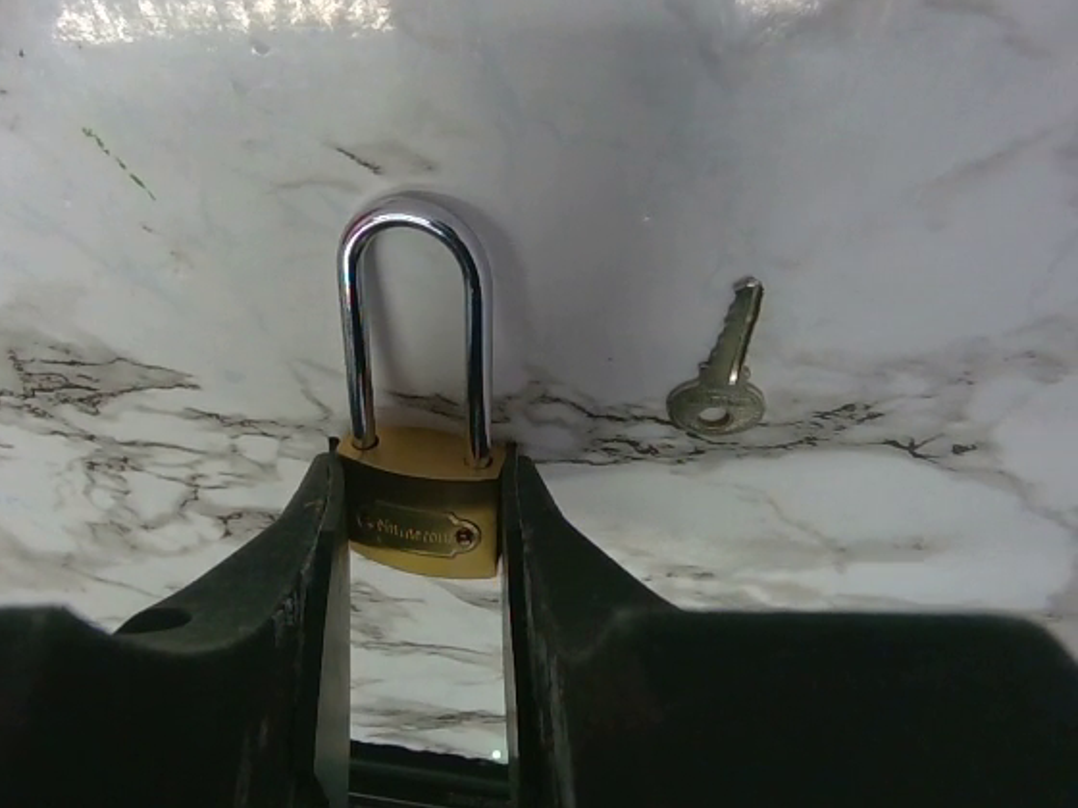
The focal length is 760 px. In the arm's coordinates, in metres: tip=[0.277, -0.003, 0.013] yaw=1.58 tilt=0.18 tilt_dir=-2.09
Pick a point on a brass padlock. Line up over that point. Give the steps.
Brass padlock: pixel (420, 485)
Spot straight below the gripper: (436, 469)
Gap right in the picture ≈ -0.001 m
Gap up in the picture ≈ 0.011 m (measured in the arm's xy plane; from this camera angle, the point appears below the landing spot)
Picture right, in the arm's axes = (cos(yaw), sin(yaw)) = (cos(1.58), sin(1.58)) = (-0.009, 1.000)
Picture up, in the arm's axes = (-sin(yaw), cos(yaw)) = (-1.000, -0.009)
Move = gap right × picture right + gap up × picture up = -0.001 × (-0.009, 1.000) + 0.011 × (-1.000, -0.009) = (-0.011, -0.001) m
New position = tip + move = (0.277, -0.003) + (-0.011, -0.001) = (0.266, -0.004) m
Length of the move = √((-0.011)² + (-0.001)²) = 0.011 m
Lined up to begin with (within 0.02 m)? 0.011 < 0.02, so yes
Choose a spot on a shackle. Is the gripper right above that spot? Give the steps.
Shackle: pixel (412, 212)
Spot straight below the gripper: (436, 469)
Gap right in the picture ≈ -0.001 m
Gap up in the picture ≈ 0.059 m
Picture right, in the arm's axes = (cos(yaw), sin(yaw)) = (cos(1.58), sin(1.58)) = (-0.009, 1.000)
Picture up, in the arm's axes = (-sin(yaw), cos(yaw)) = (-1.000, -0.009)
Move = gap right × picture right + gap up × picture up = -0.001 × (-0.009, 1.000) + 0.059 × (-1.000, -0.009) = (-0.059, -0.002) m
New position = tip + move = (0.277, -0.003) + (-0.059, -0.002) = (0.218, -0.005) m
Length of the move = √((-0.059)² + (-0.002)²) = 0.059 m
Lined up (within 0.02 m)? 0.059 ≥ 0.02, so no
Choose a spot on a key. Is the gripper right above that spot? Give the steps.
Key: pixel (720, 403)
Spot straight below the gripper: (436, 469)
Gap right in the picture ≈ 0.049 m
Gap up in the picture ≈ 0.024 m
Picture right, in the arm's axes = (cos(yaw), sin(yaw)) = (cos(1.58), sin(1.58)) = (-0.009, 1.000)
Picture up, in the arm's axes = (-sin(yaw), cos(yaw)) = (-1.000, -0.009)
Move = gap right × picture right + gap up × picture up = 0.049 × (-0.009, 1.000) + 0.024 × (-1.000, -0.009) = (-0.024, 0.049) m
New position = tip + move = (0.277, -0.003) + (-0.024, 0.049) = (0.253, 0.046) m
Length of the move = √((-0.024)² + 0.049²) = 0.055 m
Lined up (within 0.02 m)? 0.055 ≥ 0.02, so no
